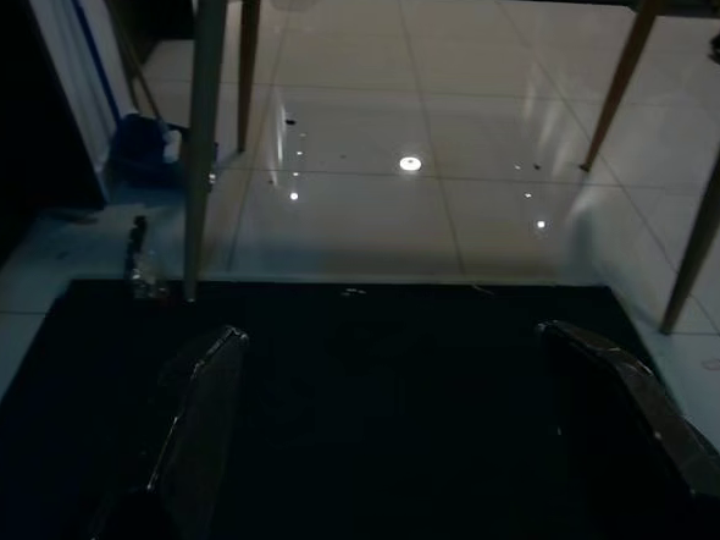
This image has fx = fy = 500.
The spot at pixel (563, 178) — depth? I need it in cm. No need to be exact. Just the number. 151
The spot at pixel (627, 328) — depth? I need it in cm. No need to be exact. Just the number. 111
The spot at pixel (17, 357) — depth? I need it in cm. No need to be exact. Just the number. 99
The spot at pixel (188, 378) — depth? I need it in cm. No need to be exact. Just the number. 8
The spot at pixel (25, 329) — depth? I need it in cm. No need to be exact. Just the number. 103
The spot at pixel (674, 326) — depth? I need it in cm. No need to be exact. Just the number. 109
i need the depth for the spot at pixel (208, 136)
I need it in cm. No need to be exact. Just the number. 88
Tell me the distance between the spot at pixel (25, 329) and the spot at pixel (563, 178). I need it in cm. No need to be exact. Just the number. 144
